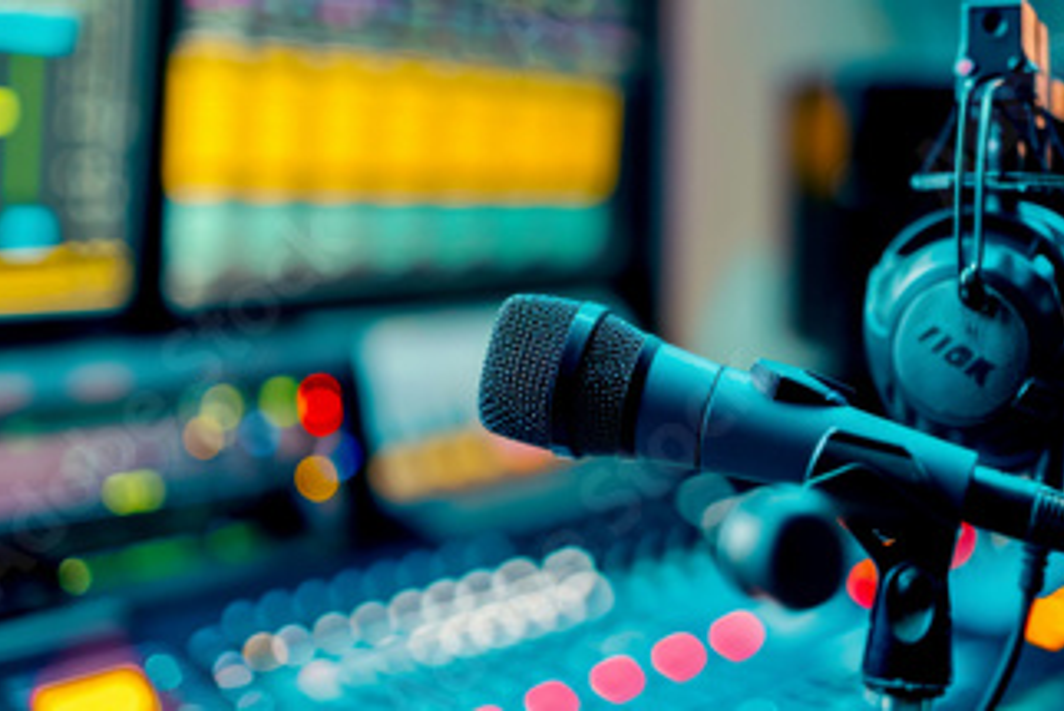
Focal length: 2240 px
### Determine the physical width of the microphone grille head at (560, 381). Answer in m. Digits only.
0.044

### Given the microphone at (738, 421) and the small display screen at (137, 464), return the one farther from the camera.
small display screen

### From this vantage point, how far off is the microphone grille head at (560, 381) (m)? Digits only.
0.636

